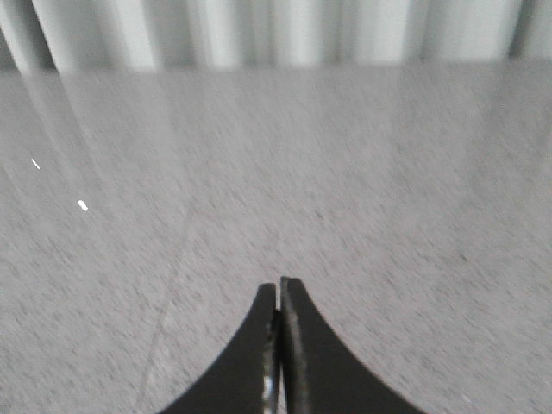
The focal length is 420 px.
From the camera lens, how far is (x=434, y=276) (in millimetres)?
336

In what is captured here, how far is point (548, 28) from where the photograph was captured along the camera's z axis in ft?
2.116

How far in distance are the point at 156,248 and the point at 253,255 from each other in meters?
0.086

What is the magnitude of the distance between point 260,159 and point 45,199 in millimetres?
226

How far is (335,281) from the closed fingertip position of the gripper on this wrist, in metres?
0.227

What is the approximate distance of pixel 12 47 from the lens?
2.187 feet

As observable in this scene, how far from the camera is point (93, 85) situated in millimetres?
651

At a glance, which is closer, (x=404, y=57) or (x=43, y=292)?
(x=43, y=292)

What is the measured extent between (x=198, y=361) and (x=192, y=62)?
53.0cm

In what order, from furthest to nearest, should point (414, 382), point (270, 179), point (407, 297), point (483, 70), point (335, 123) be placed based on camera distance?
point (483, 70), point (335, 123), point (270, 179), point (407, 297), point (414, 382)

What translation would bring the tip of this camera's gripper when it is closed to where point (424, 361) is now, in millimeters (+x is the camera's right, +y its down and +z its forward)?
(96, 76, 163)

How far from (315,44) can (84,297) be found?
1.628ft

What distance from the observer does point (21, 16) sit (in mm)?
650

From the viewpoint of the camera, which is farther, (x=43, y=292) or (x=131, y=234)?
(x=131, y=234)

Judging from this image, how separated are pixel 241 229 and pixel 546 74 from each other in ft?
1.764

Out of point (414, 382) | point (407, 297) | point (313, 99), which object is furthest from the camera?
point (313, 99)

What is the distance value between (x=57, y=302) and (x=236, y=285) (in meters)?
0.138

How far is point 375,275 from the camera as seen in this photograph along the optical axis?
0.339m

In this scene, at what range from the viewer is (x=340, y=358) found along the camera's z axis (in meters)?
0.076

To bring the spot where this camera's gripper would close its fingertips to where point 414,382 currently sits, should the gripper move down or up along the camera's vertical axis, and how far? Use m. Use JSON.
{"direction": "down", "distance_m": 0.085}

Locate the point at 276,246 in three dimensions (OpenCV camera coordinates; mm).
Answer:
(3, 43, 368)

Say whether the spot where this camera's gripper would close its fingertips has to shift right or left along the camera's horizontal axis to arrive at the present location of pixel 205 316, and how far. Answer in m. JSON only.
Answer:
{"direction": "left", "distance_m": 0.053}

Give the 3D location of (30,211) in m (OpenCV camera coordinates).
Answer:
(-0.237, 0.014, 0.419)

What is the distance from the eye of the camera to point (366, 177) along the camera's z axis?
1.463 feet

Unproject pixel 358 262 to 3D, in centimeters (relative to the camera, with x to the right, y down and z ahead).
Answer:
(7.0, 5.4, 35.1)

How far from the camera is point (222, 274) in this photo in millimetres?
345

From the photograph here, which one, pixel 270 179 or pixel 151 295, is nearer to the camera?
pixel 151 295
